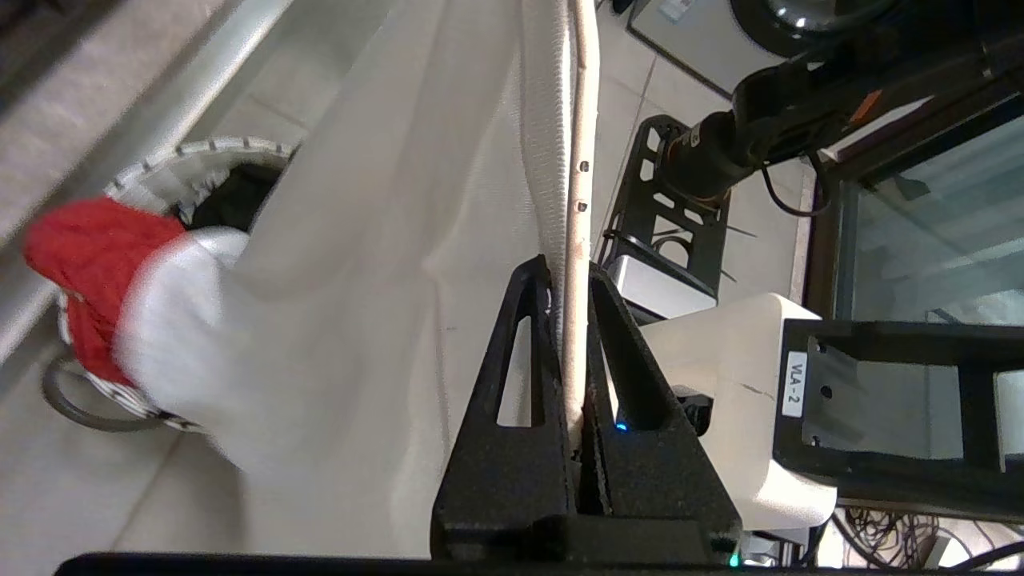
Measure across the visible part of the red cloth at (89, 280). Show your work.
True size: about 14.7 cm
Endpoints: (71, 336), (115, 202)
Size in the image = sqrt((115 - 71)^2 + (336 - 202)^2) = 141 px
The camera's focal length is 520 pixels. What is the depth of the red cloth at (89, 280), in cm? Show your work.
Distance from the camera = focal length * true size / size in the image = 520 * 14.7 / 141 = 54.2 cm
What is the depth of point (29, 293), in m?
0.635
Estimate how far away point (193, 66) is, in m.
0.762
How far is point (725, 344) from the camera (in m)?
0.392
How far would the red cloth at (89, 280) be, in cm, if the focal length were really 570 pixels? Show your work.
Distance from the camera = focal length * true size / size in the image = 570 * 14.7 / 141 = 59.4 cm
